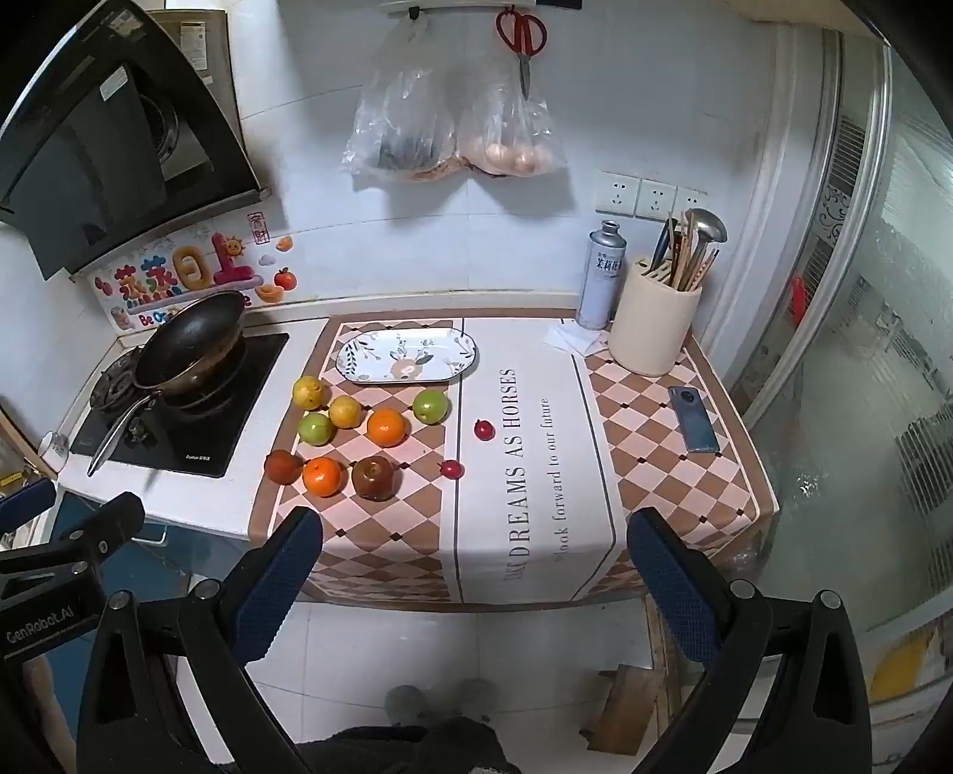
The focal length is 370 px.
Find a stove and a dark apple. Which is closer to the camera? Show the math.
Stove: at (186, 433), depth ≈ 60.2 cm
Dark apple: at (375, 477), depth ≈ 49.6 cm
Depths: 49.6 < 60.2
Closer to the camera: dark apple
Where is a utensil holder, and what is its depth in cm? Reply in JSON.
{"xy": [653, 315], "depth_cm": 59.7}
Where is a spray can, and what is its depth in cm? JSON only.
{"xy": [607, 246], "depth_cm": 64.3}
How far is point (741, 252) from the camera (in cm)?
59.5
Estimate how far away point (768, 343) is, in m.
0.648
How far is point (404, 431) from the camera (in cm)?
58.7
